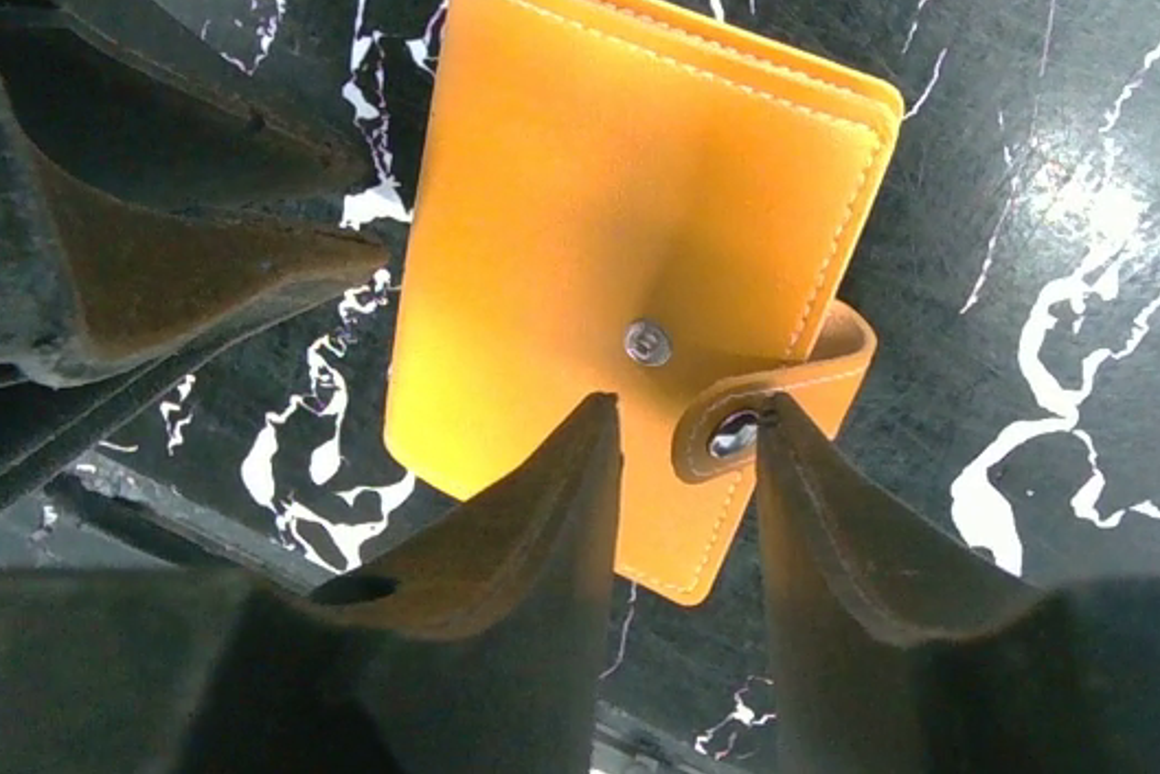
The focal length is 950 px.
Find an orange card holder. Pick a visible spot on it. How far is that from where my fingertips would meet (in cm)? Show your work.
Where the fingertips would meet: at (684, 410), depth ≈ 14.9 cm
Orange card holder: at (658, 152), depth ≈ 14.7 cm
Forward = object depth - fingertip depth = 14.7 - 14.9 = -0.2 cm
Right of the fingertips ≈ -0.4 cm
Down from the fingertips ≈ -4.0 cm
Distance = √(forward² + right² + down²) = √((-0.2)² + (-0.4)² + (-4.0)²) = 4.0 cm
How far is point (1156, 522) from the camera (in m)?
0.19
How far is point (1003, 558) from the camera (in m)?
0.20
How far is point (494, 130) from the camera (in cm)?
15.4
